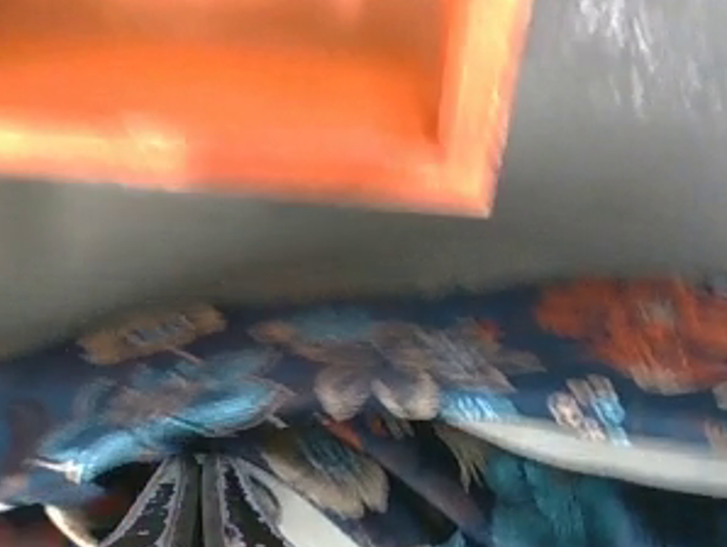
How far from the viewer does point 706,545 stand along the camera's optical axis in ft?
0.578

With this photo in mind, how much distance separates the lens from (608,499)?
0.176m

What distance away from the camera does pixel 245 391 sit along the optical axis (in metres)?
0.147

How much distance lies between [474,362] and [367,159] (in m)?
0.042

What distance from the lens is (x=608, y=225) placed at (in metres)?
0.178

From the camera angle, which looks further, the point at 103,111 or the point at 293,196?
the point at 293,196

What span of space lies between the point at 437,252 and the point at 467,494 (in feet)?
0.145

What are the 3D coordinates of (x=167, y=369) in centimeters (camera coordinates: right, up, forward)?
(-3.4, -1.6, 16.1)

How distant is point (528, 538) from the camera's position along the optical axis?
0.173m

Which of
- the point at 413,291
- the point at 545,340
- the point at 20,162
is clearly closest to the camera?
the point at 20,162

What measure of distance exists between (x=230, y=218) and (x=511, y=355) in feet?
0.191

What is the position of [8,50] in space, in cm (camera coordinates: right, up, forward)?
(-5.8, 3.7, 15.3)

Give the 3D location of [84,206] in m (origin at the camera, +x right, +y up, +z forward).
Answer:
(-0.053, 0.013, 0.179)

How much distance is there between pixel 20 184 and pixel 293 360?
0.218ft

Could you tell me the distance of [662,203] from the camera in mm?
176

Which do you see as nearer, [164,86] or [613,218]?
[164,86]

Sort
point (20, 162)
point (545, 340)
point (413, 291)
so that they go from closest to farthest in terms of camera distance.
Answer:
1. point (20, 162)
2. point (545, 340)
3. point (413, 291)

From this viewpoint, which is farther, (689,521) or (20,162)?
(689,521)

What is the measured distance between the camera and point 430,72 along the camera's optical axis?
0.154 m

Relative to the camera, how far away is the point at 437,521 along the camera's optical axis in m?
0.172

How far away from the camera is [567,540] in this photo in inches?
6.84

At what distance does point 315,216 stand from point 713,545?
3.63 inches
